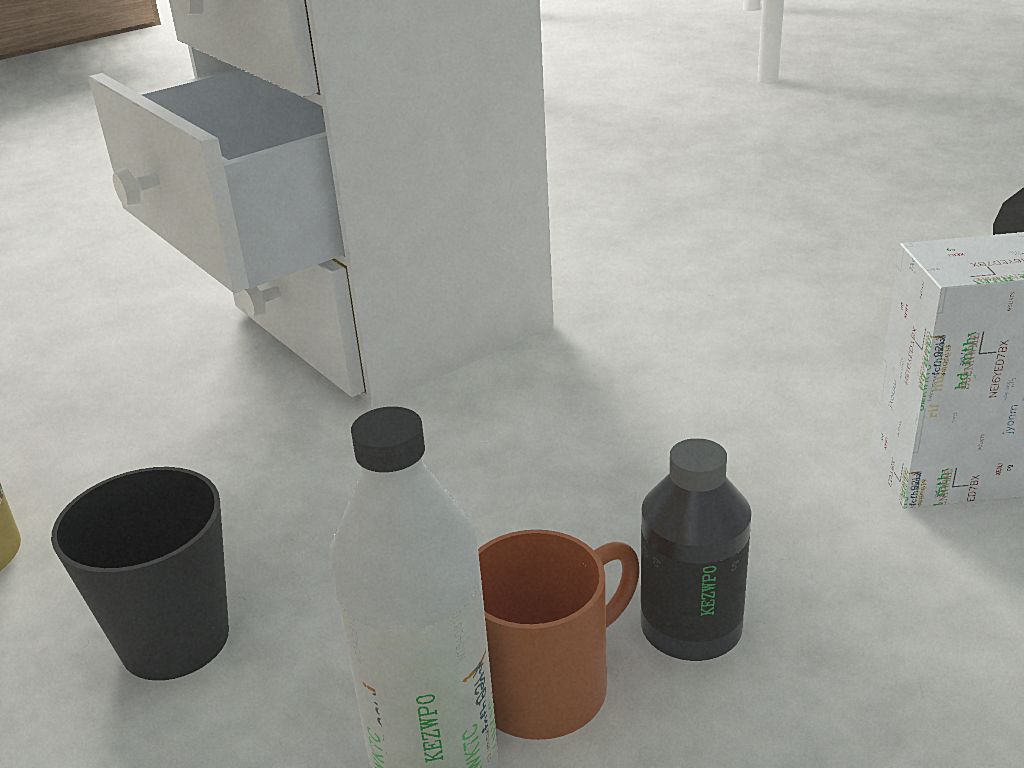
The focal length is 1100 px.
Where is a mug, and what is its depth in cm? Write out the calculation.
Position in the image: (555, 656)
Edges: (555, 531), (575, 730)
Apparent size = sqrt((575 - 555)^2 + (730 - 531)^2) = 200 px
Actual size: about 10.5 cm
Distance from the camera = focal length * actual size / apparent size = 1100 * 10.5 / 200 = 57.8 cm
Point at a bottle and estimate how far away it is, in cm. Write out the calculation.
Position in the image: (694, 555)
Edges: (641, 549), (748, 549)
Apparent size = 748 - 641 = 107 px
Actual size: about 5.7 cm
Distance from the camera = focal length * actual size / apparent size = 1100 * 5.7 / 107 = 58.6 cm
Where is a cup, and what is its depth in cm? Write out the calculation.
Position in the image: (159, 596)
Edges: (110, 478), (217, 654)
Apparent size = sqrt((217 - 110)^2 + (654 - 478)^2) = 206 px
Actual size: about 12.0 cm
Distance from the camera = focal length * actual size / apparent size = 1100 * 12.0 / 206 = 64.1 cm
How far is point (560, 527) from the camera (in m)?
0.728
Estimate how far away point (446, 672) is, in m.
0.501
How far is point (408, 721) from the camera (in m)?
0.512
